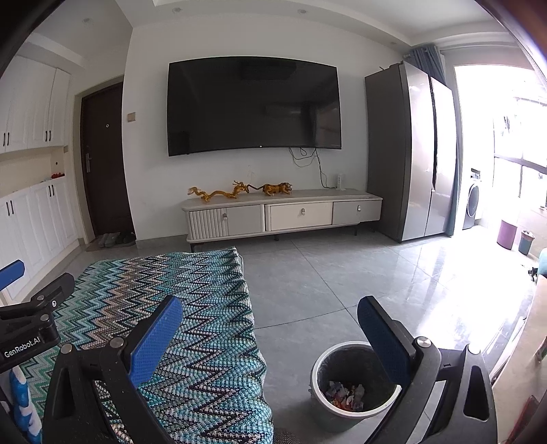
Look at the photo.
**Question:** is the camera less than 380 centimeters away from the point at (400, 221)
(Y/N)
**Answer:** Y.

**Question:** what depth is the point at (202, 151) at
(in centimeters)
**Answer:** 154.7

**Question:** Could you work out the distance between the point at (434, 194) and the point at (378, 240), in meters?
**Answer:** 0.789

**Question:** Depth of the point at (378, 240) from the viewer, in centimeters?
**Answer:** 180.4

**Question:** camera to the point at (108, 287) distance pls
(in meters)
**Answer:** 0.437

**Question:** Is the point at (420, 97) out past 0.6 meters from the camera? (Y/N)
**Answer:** Y.

